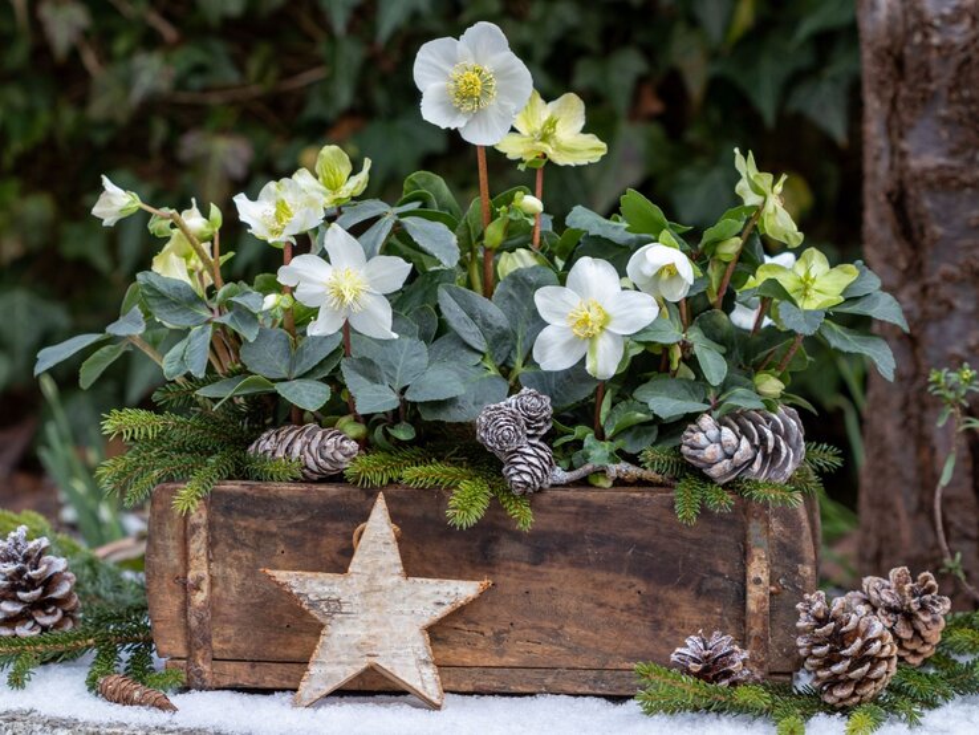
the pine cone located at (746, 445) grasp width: 1.5 inches.
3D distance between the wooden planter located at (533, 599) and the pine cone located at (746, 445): 5.9 inches.
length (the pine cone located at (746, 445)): 2.7 inches.
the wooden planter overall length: 15.0 inches.
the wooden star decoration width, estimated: 4.6 inches.
